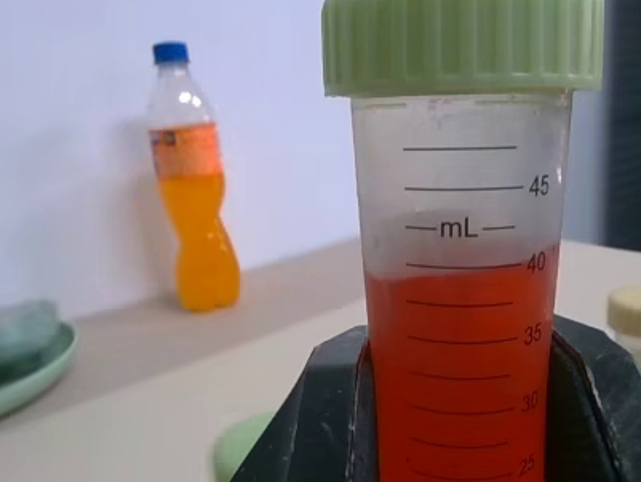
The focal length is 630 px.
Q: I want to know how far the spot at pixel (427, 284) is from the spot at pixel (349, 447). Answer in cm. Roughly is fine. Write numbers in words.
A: two centimetres
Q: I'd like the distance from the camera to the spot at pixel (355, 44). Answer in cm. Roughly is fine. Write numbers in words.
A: seven centimetres
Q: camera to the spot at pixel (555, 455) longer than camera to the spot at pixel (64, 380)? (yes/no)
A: no
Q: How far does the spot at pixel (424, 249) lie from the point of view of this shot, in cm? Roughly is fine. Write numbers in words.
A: eight centimetres
